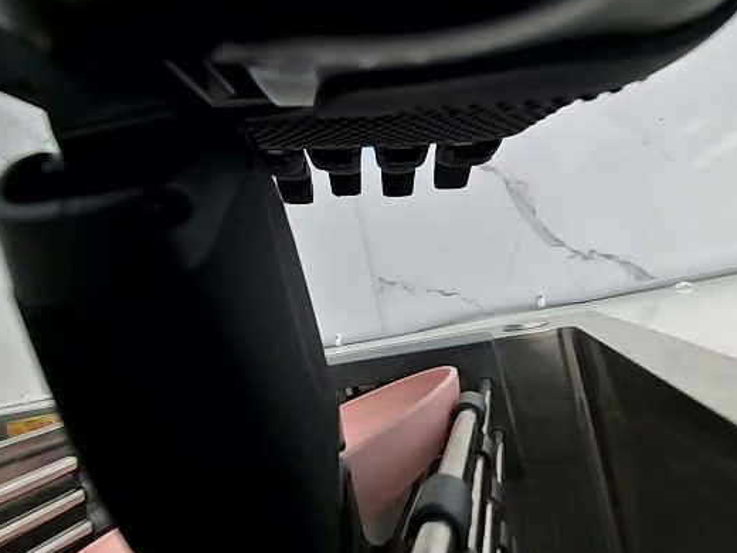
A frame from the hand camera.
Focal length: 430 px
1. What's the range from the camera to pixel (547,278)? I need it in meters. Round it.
0.41 m
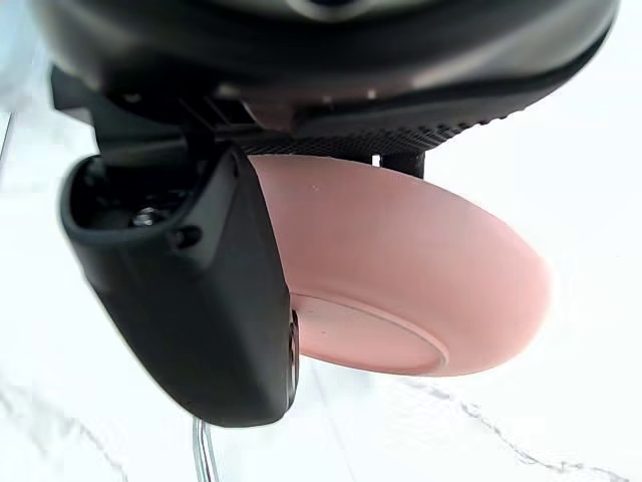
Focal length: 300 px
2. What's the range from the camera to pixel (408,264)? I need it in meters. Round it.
0.09 m
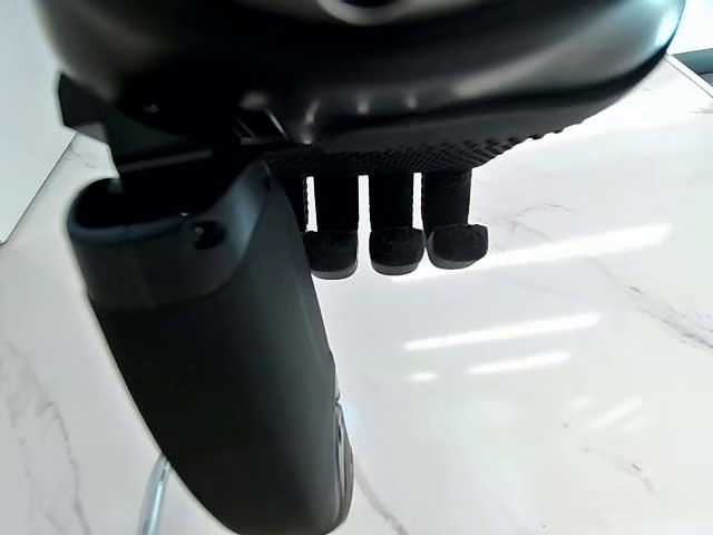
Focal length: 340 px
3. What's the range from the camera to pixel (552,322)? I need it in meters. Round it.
0.49 m
